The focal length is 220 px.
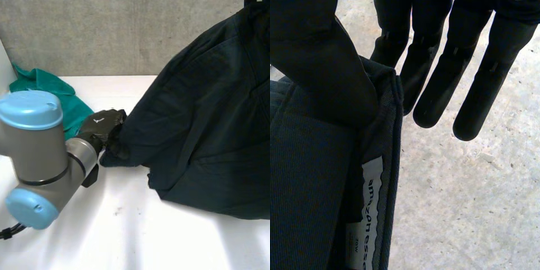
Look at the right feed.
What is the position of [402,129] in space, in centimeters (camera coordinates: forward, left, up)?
(75.5, 0.9, 1.8)

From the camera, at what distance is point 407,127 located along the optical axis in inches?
29.55

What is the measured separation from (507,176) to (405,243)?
367mm

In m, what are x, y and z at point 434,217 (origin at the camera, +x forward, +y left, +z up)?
(0.676, -0.089, -0.252)

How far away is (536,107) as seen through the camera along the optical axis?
0.70 meters

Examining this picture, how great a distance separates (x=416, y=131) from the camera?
74.2 centimetres

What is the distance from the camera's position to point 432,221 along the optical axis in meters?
0.68

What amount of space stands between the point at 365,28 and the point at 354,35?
0.166 feet

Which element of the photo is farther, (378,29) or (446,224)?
(378,29)

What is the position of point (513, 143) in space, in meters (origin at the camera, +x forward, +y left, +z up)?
(0.691, -0.335, -0.025)

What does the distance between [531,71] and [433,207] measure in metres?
0.54

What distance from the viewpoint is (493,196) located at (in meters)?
0.67

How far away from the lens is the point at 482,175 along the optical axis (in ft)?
2.24

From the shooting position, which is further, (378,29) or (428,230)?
(378,29)

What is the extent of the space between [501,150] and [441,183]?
212mm

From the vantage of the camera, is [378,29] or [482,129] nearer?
[482,129]

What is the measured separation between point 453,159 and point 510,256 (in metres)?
0.31

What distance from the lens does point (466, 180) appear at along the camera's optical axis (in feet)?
2.25

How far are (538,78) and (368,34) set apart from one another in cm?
62.4

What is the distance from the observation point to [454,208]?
67.4 cm

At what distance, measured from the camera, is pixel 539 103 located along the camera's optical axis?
0.71 m
